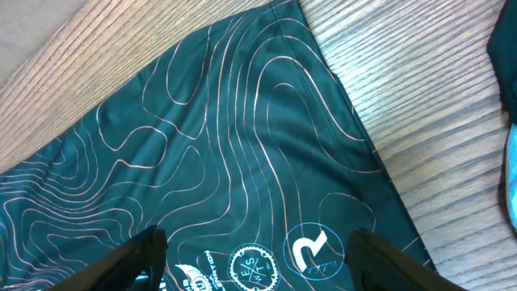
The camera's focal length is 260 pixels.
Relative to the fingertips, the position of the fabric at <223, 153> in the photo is higher.
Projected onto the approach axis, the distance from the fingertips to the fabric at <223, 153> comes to 12.2 centimeters.
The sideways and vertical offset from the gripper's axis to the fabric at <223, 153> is 2.8 centimeters to the left and 2.6 centimeters down.
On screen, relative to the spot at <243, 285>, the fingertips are higher.
